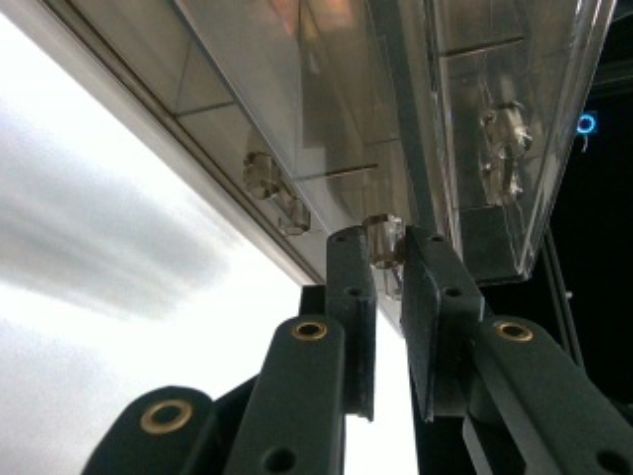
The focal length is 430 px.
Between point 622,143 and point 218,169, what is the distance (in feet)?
4.70

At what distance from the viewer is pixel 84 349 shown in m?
0.09

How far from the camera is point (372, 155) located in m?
0.09

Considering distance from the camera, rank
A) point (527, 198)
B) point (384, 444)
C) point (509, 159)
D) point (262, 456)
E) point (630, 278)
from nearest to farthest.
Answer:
point (262, 456) → point (509, 159) → point (527, 198) → point (384, 444) → point (630, 278)

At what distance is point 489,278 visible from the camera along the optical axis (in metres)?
0.21

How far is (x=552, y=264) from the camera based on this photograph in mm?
1141

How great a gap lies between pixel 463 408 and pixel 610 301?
124.3cm

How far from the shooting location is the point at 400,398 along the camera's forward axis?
430 millimetres

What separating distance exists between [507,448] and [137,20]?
0.10 metres

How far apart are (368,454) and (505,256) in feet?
0.58

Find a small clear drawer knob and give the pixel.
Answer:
[382, 238]

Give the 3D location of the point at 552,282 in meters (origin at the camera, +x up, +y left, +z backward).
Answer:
(-0.121, -0.645, -1.124)

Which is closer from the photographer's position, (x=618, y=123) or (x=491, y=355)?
(x=491, y=355)

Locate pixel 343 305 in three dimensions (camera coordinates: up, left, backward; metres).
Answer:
(-0.012, -0.005, -0.076)

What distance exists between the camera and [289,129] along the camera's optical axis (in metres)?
0.09

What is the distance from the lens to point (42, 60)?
9.0 cm

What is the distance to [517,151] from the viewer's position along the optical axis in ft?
0.34

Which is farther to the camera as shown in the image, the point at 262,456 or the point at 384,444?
the point at 384,444
